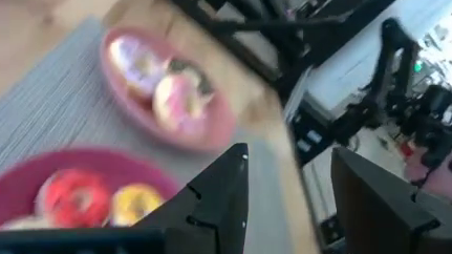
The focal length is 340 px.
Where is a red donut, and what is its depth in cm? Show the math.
Pixel: (73, 196)
Opposite edges: (38, 198), (110, 198)
Span in the image = 110 − 38 = 72 px
Actual span ≈ 4.9 cm
Depth = focal length × actual span / span in the image = 340 × 4.9 / 72 = 23.1 cm
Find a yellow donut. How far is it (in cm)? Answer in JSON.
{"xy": [136, 200], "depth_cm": 27.7}
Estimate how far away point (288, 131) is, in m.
0.720
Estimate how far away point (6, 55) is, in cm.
30.0
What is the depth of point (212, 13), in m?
0.768
